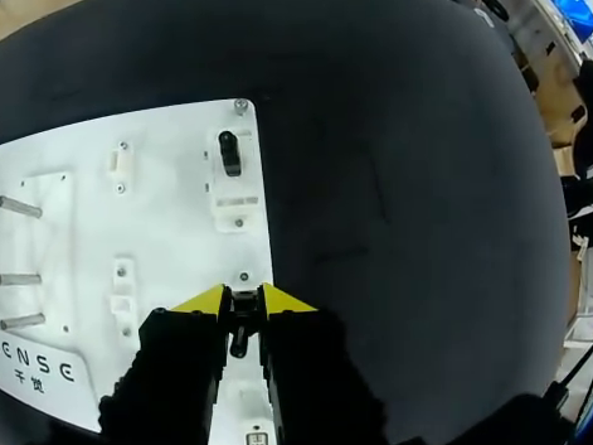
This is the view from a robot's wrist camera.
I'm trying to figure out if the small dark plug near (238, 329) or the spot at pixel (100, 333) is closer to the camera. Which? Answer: small dark plug near (238, 329)
